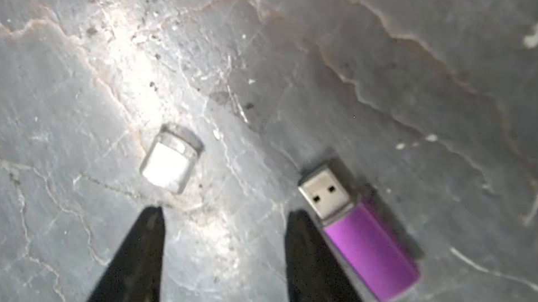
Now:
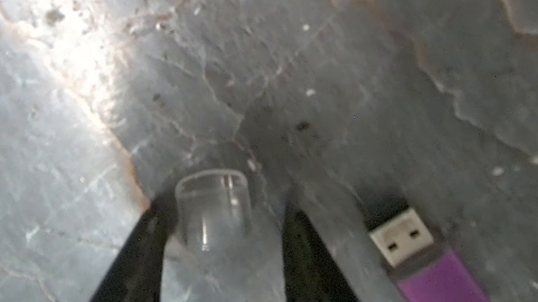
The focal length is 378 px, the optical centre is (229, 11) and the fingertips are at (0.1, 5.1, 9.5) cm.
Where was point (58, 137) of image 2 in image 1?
[93, 111]
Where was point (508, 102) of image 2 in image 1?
[397, 90]
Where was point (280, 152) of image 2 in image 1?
[235, 125]
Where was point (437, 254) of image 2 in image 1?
[353, 208]
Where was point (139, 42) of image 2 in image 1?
[140, 47]
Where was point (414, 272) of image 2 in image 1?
[335, 221]
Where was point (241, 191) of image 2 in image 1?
[210, 154]
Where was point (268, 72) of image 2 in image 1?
[221, 67]
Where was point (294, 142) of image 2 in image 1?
[244, 118]
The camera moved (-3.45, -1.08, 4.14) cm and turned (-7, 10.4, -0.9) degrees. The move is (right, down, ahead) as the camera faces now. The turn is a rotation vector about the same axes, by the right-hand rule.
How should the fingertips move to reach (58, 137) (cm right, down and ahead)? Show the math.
Same point in image 1: (93, 111)
Lens distortion: small
Without the rotation = (93, 111) rotated by (7, -10.4, 0.9) degrees = (12, 66)
Disparity in y = 66 − 137 = -71 px
Pixels from centre = 66 − 11 = 55 px
Depth = (focal length × move down − pixels from centre × move ahead) ÷ disparity = (378 × (-1.08) − 55 × 4.14) ÷ (-71) = (-408.24 − 227.7) ÷ (-71) = -635.94 ÷ (-71) = 9.0 cm
Right of the camera ≈ -4.0 cm
Down from the camera ≈ 2.8 cm
From the fingertips = (right, down, depth) − fingertips = (-4.0, 2.8, 9.0) − (0.1, 5.1, 9.5) = (-4.1, -2.3, -0.5) cm
Would closing now pinch that exact spot? no
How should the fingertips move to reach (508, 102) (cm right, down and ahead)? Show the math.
Same point in image 1: (397, 90)
Lens distortion: small
Without the rotation = (397, 90) rotated by (7, -10.4, 0.9) degrees = (317, 41)
Disparity in x = 317 − 508 = -191 px
Pixels from centre = 317 − 229 = 88 px
Depth = (focal length × move right − pixels from centre × move ahead) ÷ disparity = (378 × (-3.45) − 88 × 4.14) ÷ (-191) = (-1304.1 − 364.32) ÷ (-191) = -1668.42 ÷ (-191) = 8.7 cm
Right of the camera = (x − centre x) × depth ÷ focal length = (508 − 229) × 8.7 ÷ 378 = 6.4 cm
Down from the camera = (y − centre y) × depth ÷ focal length = (102 − 11) × 8.7 ÷ 378 = 2.1 cm
From the fingertips = (right, down, depth) − fingertips = (6.4, 2.1, 8.7) − (0.1, 5.1, 9.5) = (6.3, -3.0, -0.8) cm
Would closing now pinch that exact spot? no
